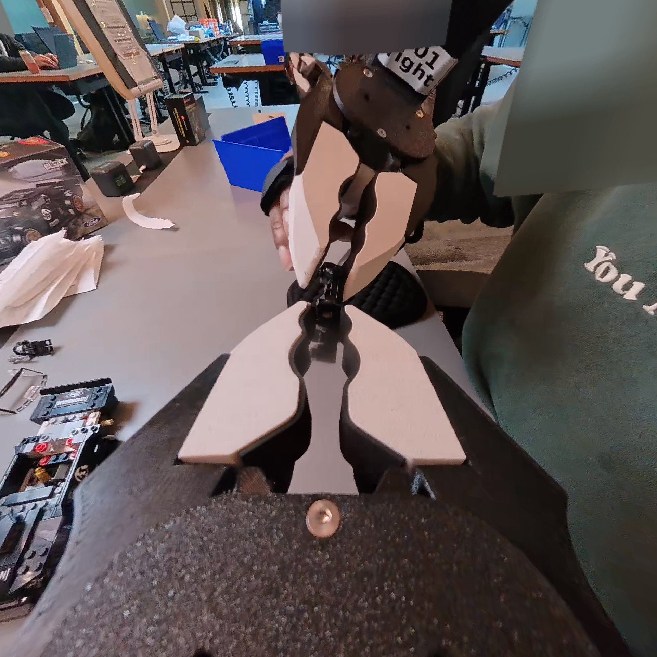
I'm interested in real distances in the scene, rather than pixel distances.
The spot at (10,550) and the spot at (365,464) sit about 28.1 centimetres from each other.
Relative to the camera, the spot at (312,215) sits at a depth of 13.6 centimetres.
The real-world distance between the spot at (147,291) and the spot at (48,501) is approximately 28.5 centimetres.
From the viewpoint of this photo, the spot at (147,291) is 41.8 centimetres away.
The camera depth at the spot at (365,464) is 7.1 centimetres.
